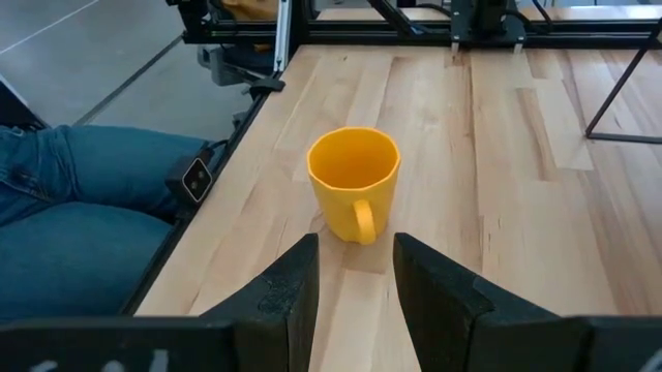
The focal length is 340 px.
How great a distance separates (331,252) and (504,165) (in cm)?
24.8

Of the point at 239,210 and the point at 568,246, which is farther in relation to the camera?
the point at 239,210

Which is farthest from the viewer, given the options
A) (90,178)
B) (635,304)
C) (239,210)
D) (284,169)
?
(90,178)

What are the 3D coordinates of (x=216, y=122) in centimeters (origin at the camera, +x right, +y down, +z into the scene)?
(-63.0, -38.4, 191.1)

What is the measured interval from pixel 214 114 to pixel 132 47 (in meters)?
1.410

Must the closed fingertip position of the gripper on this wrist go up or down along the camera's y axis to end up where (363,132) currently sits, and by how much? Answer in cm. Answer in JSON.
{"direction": "up", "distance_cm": 7.7}

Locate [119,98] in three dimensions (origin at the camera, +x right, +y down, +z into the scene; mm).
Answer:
(-1373, -603, 2204)

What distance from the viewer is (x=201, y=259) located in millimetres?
378

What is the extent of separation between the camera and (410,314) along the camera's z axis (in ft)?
0.298

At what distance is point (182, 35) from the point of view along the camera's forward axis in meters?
0.755

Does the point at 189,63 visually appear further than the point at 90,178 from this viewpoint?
Yes

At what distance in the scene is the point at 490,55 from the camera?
602 mm

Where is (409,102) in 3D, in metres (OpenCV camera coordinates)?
(0.129, -0.138, 0.531)

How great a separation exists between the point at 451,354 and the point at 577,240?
0.364m

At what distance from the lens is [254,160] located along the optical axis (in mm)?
479

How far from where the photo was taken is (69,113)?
214.1 cm

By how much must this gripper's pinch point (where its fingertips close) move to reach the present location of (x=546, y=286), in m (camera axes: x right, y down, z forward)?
(0.199, 0.074, 0.208)

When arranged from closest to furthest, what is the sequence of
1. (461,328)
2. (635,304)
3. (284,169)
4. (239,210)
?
(461,328)
(635,304)
(239,210)
(284,169)

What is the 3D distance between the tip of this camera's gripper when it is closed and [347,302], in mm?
237

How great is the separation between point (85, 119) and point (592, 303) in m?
2.566

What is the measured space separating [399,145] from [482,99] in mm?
166

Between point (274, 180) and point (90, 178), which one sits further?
point (90, 178)

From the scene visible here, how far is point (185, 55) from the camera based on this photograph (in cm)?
254.5

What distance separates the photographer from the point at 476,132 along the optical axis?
0.469 m

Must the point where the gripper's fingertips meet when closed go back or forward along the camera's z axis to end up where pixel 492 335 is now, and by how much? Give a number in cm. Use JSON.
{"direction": "back", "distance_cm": 5.5}

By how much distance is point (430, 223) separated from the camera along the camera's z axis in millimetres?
378

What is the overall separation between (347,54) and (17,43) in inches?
139.21
